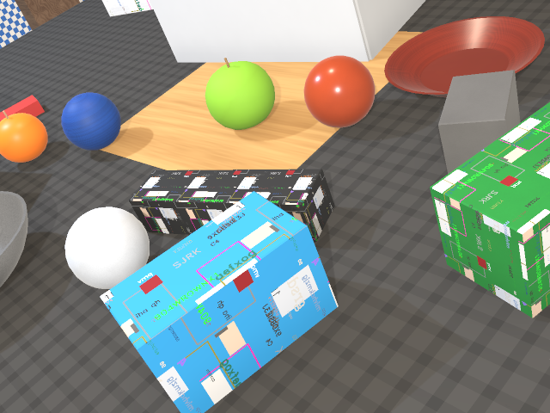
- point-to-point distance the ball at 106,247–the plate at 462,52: 0.400 metres
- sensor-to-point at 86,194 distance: 0.666 metres
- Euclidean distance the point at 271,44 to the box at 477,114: 0.362 metres
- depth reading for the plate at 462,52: 0.633 metres
